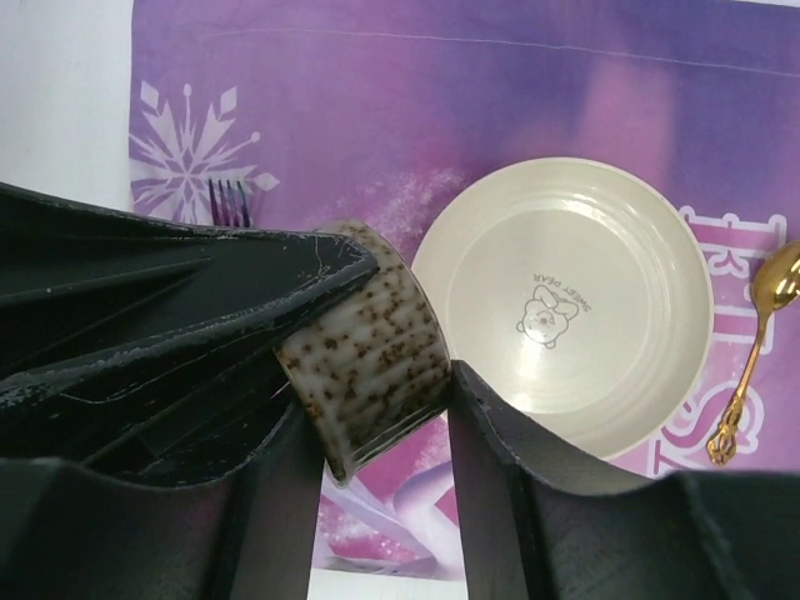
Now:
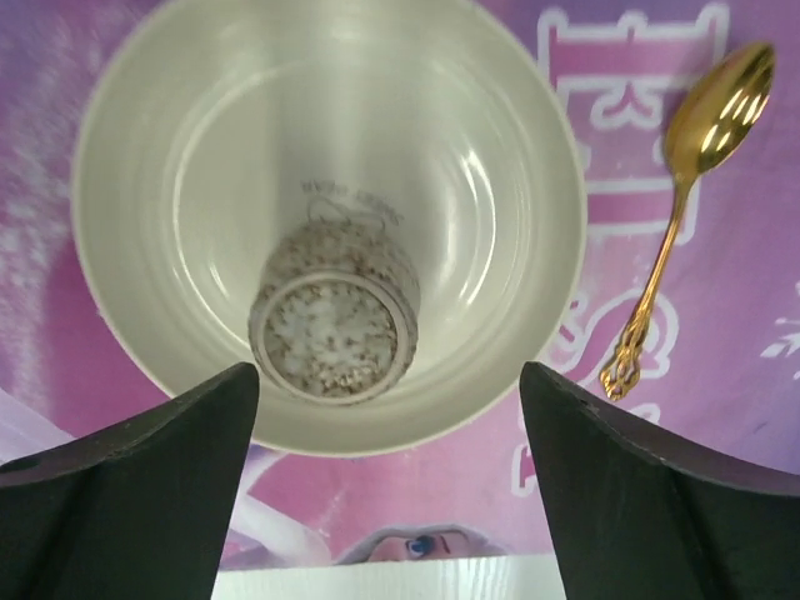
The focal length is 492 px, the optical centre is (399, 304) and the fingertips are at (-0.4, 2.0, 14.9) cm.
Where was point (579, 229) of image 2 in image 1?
[705, 329]
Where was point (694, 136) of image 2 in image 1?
[771, 285]
